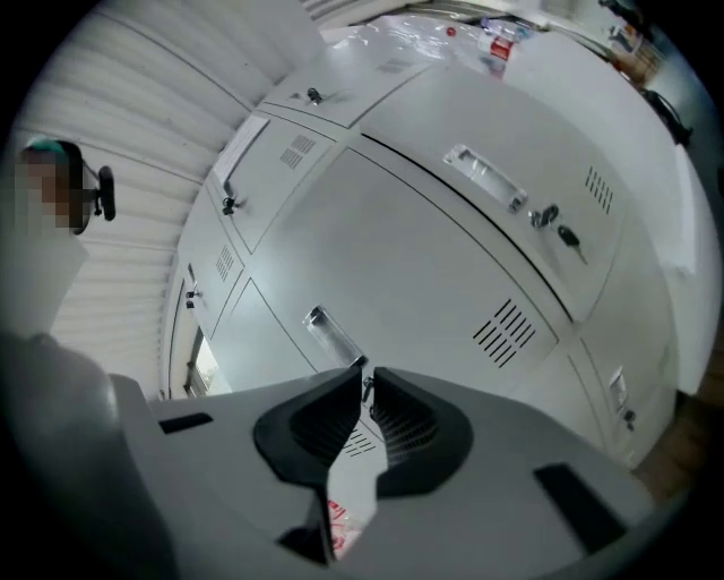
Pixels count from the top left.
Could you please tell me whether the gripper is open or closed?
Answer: The gripper is slightly open, with a narrow gap between its fingertips.
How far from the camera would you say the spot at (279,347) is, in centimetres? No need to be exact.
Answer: roughly 28 cm
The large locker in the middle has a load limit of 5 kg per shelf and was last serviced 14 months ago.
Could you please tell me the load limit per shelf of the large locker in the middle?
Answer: 5 kg per shelf
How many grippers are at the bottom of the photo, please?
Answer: There is one gripper at the bottom of the photo.
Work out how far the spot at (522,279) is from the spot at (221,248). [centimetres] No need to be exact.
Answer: roughly 57 cm
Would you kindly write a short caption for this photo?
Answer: A gripper facing light grey metal lockers
